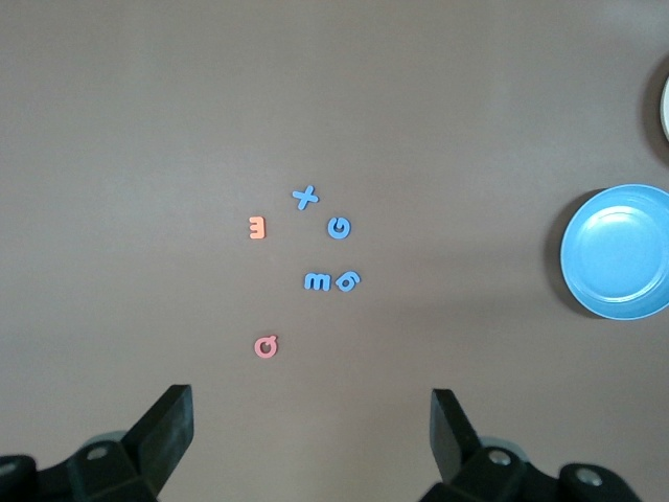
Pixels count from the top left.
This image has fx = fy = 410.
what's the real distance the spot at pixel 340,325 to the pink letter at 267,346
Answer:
11.6 cm
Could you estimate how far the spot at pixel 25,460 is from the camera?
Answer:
10.1 cm
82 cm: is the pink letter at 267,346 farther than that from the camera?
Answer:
no
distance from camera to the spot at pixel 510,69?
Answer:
58.5 cm
